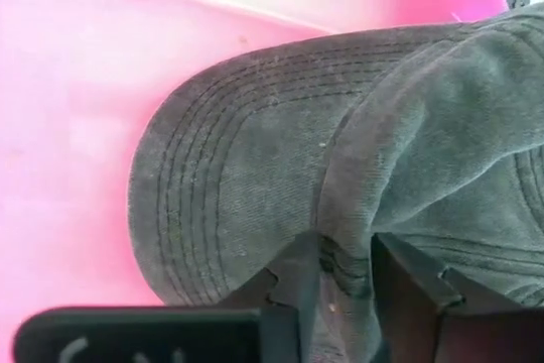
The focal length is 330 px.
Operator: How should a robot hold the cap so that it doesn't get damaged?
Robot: Grip a fold of the fabric gently but firmly, and avoid bending or creasing the stiff brim.
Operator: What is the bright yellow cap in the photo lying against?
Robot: The cap is not bright yellow but a faded dark grey, and it is against a pink surface.
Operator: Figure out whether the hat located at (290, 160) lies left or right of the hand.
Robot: Pretty sure it's left.
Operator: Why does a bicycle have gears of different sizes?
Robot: They let the rider trade pedalling effort for speed, making hills easier and flat roads faster.
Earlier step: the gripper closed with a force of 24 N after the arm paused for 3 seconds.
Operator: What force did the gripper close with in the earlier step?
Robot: 24 N
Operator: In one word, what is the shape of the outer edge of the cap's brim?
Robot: Curved
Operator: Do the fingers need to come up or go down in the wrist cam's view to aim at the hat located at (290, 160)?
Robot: That's a move up.
